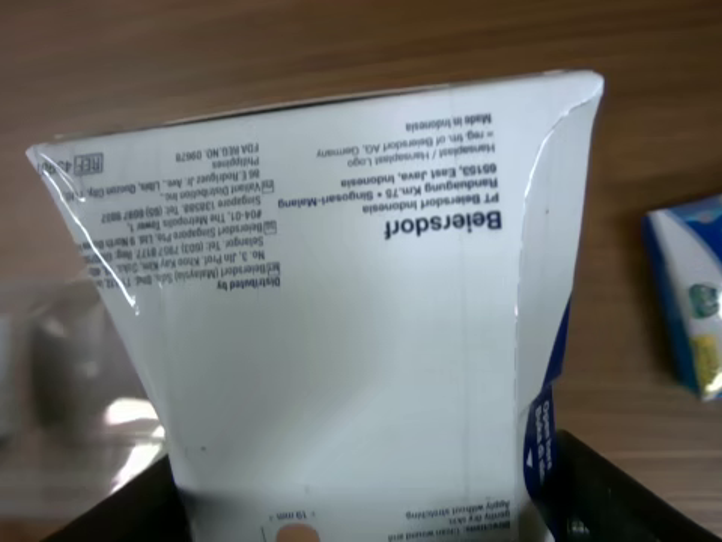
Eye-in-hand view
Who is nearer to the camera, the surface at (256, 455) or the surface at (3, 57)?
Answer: The surface at (256, 455)
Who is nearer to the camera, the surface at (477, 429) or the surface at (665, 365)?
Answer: The surface at (477, 429)
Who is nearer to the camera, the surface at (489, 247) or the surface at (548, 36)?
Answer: The surface at (489, 247)
